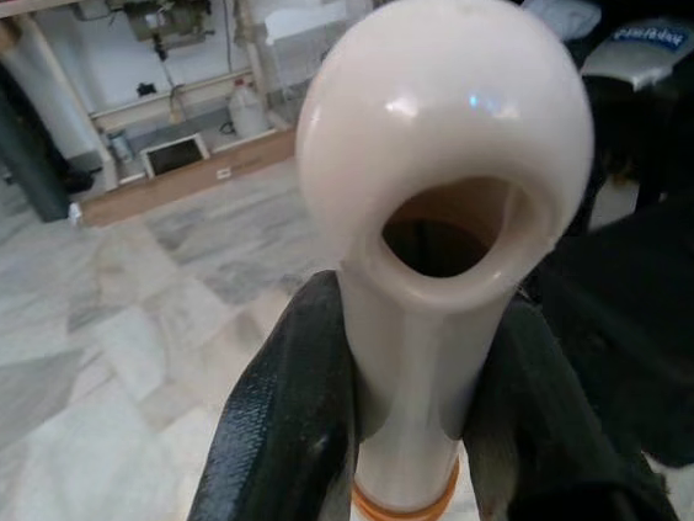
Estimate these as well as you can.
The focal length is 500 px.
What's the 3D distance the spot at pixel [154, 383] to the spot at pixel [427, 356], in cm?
~116.5 cm.
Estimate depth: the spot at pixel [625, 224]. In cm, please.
~89.3 cm.
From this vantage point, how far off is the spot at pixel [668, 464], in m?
~0.813 m.
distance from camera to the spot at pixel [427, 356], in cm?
~6.4 cm.
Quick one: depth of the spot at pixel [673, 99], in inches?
~34.0 in.
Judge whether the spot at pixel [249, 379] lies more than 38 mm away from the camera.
Yes.
